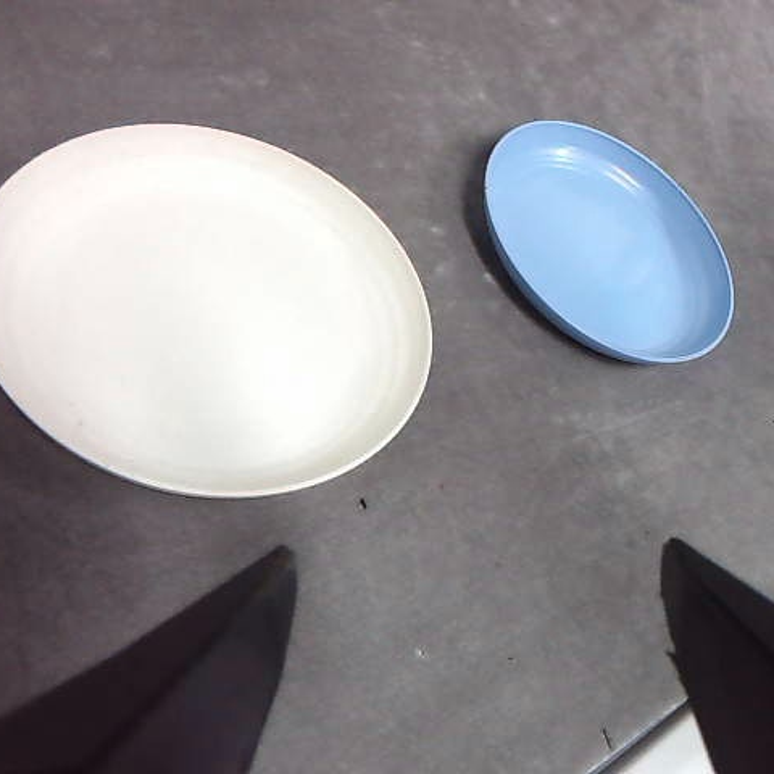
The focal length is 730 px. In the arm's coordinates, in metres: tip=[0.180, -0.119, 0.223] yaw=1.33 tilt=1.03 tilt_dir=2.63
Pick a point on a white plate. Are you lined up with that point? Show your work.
White plate: pixel (197, 308)
Going straight down, the gripper lands at: (261, 757)
Gap right in the image ≈ -0.065 m
Gap up in the image ≈ 0.188 m
Image right, in the arm's axes = (cos(yaw), sin(yaw)) = (cos(1.33), sin(1.33)) = (0.238, 0.971)
Image up, in the arm's axes = (-sin(yaw), cos(yaw)) = (-0.971, 0.238)
Move = gap right × image right + gap up × image up = -0.065 × (0.238, 0.971) + 0.188 × (-0.971, 0.238) = (-0.198, -0.018) m
Target = tip + move = (0.180, -0.119) + (-0.198, -0.018) = (-0.018, -0.137) m
Length of the move = √((-0.198)² + (-0.018)²) = 0.199 m
Lined up (within 0.02 m)? 0.199 ≥ 0.02, so no
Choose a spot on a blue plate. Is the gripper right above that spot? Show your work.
Blue plate: pixel (610, 241)
Going straight down, the gripper lands at: (261, 757)
Gap right in the image ≈ 0.187 m
Gap up in the image ≈ 0.344 m
Image right, in the arm's axes = (cos(yaw), sin(yaw)) = (cos(1.33), sin(1.33)) = (0.238, 0.971)
Image up, in the arm's axes = (-sin(yaw), cos(yaw)) = (-0.971, 0.238)
Move = gap right × image right + gap up × image up = 0.187 × (0.238, 0.971) + 0.344 × (-0.971, 0.238) = (-0.290, 0.263) m
Target = tip + move = (0.180, -0.119) + (-0.290, 0.263) = (-0.110, 0.144) m
Length of the move = √((-0.290)² + 0.263²) = 0.391 m
Lined up (within 0.02 m)? 0.391 ≥ 0.02, so no
